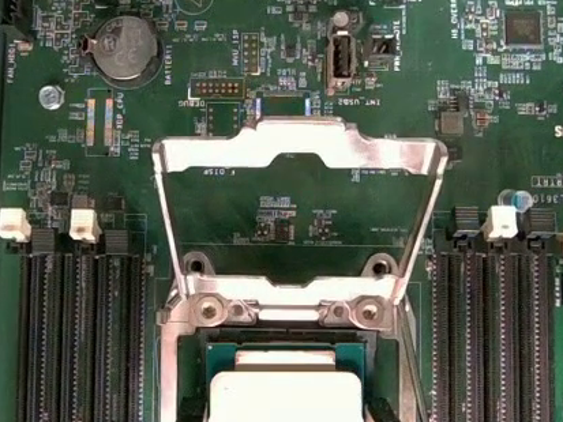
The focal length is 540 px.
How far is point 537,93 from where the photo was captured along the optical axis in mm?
169

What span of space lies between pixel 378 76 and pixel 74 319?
0.118 m

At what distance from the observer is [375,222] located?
6.53 inches

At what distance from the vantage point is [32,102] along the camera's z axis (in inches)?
6.46

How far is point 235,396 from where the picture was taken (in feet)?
0.493

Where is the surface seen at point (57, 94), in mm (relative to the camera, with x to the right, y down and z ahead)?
(-70, -36, 163)

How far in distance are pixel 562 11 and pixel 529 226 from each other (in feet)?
0.237

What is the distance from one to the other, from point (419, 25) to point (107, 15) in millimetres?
98

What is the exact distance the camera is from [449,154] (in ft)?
0.554

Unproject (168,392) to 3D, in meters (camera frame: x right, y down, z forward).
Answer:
(-0.034, 0.054, 0.160)

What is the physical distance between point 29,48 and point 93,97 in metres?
0.027

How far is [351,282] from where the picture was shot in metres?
0.156

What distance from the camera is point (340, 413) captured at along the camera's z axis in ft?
0.491

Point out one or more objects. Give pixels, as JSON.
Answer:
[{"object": "cpu cover", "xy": [301, 143]}]

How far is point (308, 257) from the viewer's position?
165mm
